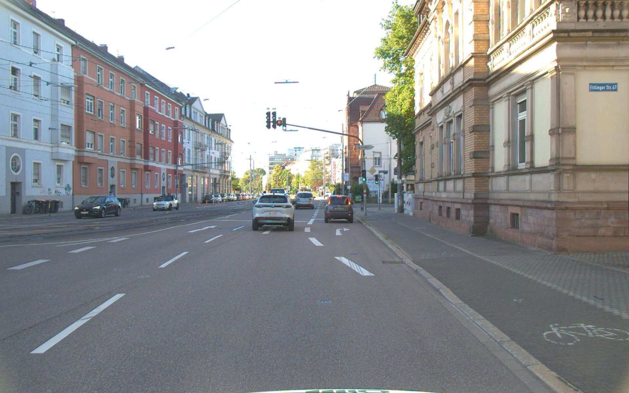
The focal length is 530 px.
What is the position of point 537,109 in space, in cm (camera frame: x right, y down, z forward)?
(589, -218, 1433)

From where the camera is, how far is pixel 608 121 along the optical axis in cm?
1281

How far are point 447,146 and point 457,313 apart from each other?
1645 centimetres

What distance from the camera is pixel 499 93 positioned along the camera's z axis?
56.3ft

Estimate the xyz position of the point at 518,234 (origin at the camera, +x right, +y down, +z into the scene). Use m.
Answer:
(5.71, 1.14, 15.17)

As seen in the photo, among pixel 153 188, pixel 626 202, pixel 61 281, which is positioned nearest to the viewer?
pixel 61 281

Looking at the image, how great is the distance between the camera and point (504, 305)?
7.04 meters

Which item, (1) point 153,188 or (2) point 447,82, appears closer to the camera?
(2) point 447,82

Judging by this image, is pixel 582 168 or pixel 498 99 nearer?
pixel 582 168

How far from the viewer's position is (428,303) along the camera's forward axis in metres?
7.45

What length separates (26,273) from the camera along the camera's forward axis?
31.5 ft

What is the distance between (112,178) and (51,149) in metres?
13.0

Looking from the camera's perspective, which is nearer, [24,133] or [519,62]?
[519,62]

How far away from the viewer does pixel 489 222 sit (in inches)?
708

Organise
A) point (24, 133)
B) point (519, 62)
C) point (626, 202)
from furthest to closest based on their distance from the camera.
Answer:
point (24, 133)
point (519, 62)
point (626, 202)

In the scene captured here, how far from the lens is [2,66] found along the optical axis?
3854 centimetres

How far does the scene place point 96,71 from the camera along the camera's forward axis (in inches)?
2132

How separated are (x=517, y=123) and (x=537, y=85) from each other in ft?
6.53

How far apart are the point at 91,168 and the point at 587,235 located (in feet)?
164

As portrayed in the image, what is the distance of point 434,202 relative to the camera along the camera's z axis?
25.0 m

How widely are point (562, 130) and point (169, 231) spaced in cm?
1425

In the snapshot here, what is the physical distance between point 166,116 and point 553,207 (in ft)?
235

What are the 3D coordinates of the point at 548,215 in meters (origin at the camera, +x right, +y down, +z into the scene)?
(5.74, 0.53, 13.29)
